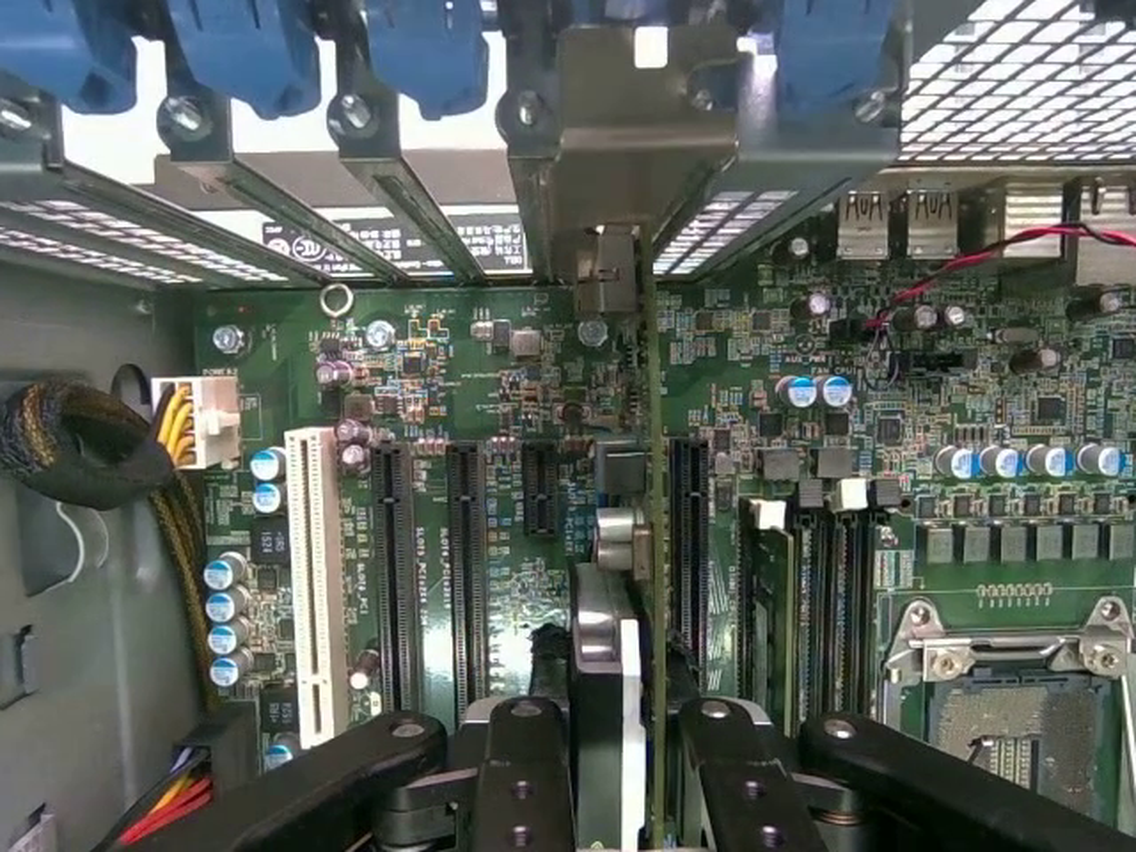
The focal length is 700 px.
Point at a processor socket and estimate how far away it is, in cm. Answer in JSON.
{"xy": [1012, 694], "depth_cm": 20.0}
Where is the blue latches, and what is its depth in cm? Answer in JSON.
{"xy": [426, 55], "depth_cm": 7.2}
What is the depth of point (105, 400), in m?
0.155
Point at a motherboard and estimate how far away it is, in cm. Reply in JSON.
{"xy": [499, 442], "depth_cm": 19.4}
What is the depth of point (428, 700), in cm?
19.8
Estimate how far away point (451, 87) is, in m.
0.075
